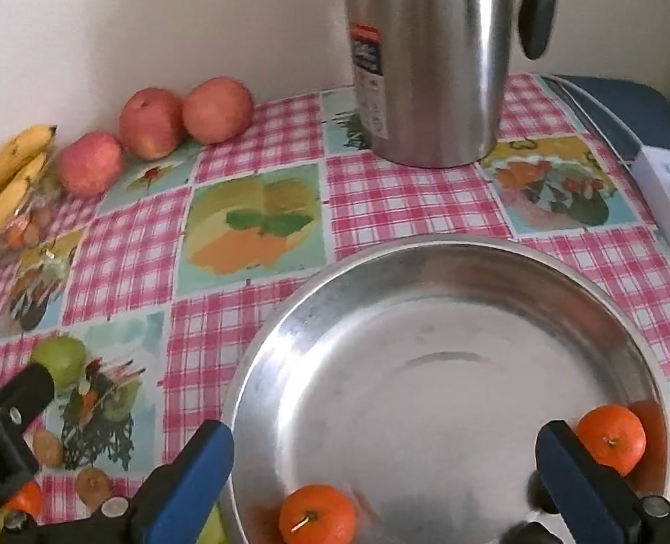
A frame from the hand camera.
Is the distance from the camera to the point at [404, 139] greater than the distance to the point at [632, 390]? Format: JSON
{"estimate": true}
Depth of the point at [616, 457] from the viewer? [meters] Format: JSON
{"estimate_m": 0.13}
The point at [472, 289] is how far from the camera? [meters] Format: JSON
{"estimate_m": 0.23}
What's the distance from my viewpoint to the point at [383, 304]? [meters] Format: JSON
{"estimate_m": 0.23}
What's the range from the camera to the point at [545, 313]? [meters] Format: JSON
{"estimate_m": 0.21}
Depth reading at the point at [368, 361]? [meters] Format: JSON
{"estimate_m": 0.22}
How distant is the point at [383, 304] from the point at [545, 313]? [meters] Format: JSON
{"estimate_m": 0.10}
